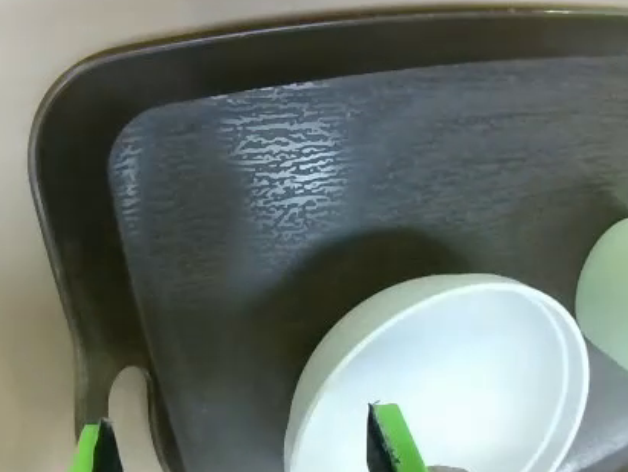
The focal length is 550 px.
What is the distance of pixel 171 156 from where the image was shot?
0.177 metres

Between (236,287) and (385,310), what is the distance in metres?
0.060

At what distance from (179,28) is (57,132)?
0.055m

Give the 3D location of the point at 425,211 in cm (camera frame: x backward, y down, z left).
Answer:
(-20.8, -0.9, -4.2)

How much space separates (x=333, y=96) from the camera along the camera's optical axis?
18.7 cm

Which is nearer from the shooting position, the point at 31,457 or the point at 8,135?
the point at 8,135

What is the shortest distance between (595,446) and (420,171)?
21.0 centimetres

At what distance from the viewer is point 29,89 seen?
161mm

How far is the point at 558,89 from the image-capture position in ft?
0.694

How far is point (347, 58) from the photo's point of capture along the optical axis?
0.176m

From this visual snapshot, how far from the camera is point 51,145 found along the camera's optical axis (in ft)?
0.475

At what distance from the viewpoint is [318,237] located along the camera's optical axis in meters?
0.198

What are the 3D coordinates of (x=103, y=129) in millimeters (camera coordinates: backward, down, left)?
(-161, -34, 65)

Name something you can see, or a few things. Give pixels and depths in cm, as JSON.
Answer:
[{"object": "pale blue-white round bowl", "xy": [468, 368], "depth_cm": 20.2}]

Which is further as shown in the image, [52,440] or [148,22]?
[52,440]

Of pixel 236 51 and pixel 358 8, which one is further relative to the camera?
pixel 358 8

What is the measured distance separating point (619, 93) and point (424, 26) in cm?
11.8

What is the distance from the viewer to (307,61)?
171 mm
